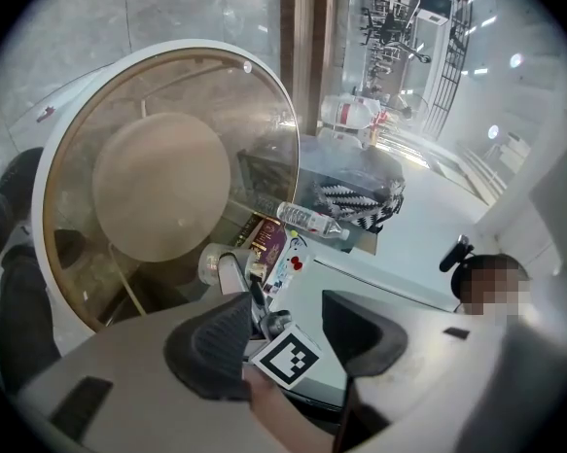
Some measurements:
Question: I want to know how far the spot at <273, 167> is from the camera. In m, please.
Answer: 0.480

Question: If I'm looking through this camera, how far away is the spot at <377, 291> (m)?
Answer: 1.002

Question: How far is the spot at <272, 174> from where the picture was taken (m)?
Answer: 0.503

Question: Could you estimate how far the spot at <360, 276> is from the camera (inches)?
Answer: 42.1

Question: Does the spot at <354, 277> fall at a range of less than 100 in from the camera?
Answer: Yep.

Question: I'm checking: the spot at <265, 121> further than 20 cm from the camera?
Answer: Yep.

